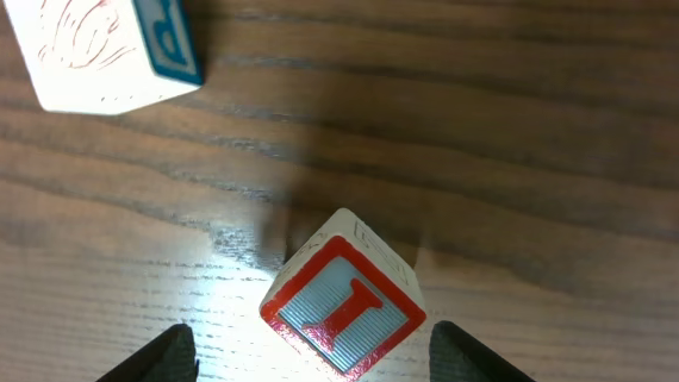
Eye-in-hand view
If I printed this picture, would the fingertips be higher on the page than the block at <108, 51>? no
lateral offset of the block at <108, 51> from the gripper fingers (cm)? left: 4.5 centimeters
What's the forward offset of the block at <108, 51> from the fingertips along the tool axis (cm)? 2.2 centimeters
